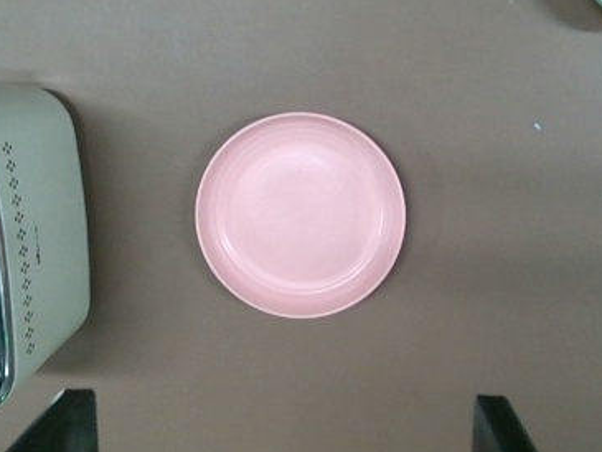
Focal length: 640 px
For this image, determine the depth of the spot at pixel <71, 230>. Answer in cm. about 59 cm
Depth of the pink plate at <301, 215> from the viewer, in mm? about 624 mm
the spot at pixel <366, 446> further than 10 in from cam yes
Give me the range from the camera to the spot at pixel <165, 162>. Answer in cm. about 62 cm
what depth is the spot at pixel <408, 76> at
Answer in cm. about 59 cm
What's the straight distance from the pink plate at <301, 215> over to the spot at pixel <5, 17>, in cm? about 34 cm
